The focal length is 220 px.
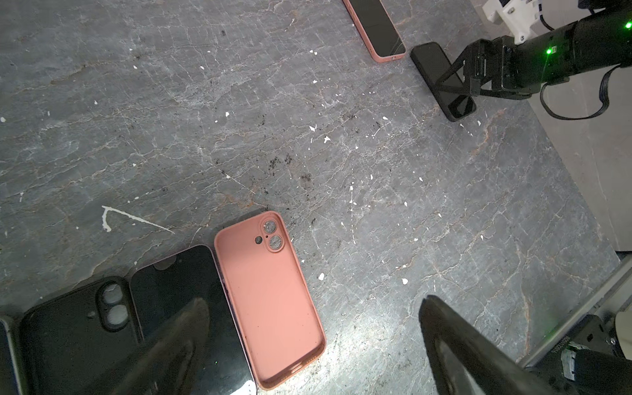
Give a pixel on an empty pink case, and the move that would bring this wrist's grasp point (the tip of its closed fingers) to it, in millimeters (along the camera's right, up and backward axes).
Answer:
(270, 294), offset (-47, -54, -138)

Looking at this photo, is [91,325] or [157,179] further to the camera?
[157,179]

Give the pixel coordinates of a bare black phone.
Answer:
(178, 304)

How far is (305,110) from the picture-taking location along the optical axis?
0.313 m

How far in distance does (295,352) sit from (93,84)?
13.73 inches

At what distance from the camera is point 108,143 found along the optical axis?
0.233 metres

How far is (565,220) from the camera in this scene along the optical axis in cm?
40.6

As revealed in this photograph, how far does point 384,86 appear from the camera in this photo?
371 mm

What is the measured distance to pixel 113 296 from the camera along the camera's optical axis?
198 millimetres

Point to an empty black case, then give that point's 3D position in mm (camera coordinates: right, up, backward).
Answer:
(78,335), at (-197, -114, -184)

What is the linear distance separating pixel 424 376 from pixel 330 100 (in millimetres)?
350

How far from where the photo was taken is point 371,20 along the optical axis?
1.294 feet

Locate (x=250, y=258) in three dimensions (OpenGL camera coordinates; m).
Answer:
(-0.070, -0.070, -0.238)

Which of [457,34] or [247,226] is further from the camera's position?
[457,34]

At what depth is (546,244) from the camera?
37.4 centimetres

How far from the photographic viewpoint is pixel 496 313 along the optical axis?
1.007 ft

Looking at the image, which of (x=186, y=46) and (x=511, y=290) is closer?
(x=186, y=46)

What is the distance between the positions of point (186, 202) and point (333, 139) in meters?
0.197

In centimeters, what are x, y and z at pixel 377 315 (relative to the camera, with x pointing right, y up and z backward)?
(7.3, -13.9, -26.0)

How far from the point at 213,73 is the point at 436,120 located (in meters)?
0.359
